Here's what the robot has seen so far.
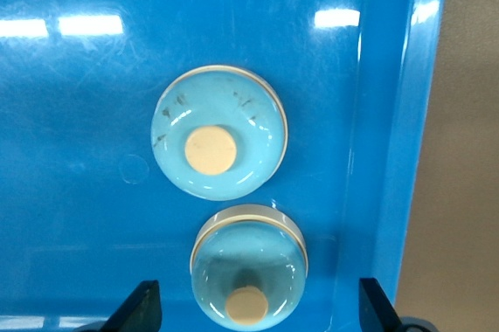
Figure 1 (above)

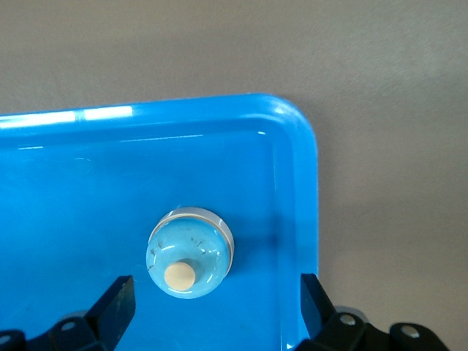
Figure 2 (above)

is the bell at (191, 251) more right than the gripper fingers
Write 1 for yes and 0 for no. 0
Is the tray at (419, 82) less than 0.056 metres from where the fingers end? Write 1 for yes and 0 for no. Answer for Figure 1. 0
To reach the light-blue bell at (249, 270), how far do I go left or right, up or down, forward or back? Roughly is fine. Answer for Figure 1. 0.00 metres left; 0.01 metres up; 0.01 metres back
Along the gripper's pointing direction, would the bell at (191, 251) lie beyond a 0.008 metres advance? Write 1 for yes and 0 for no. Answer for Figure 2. 1
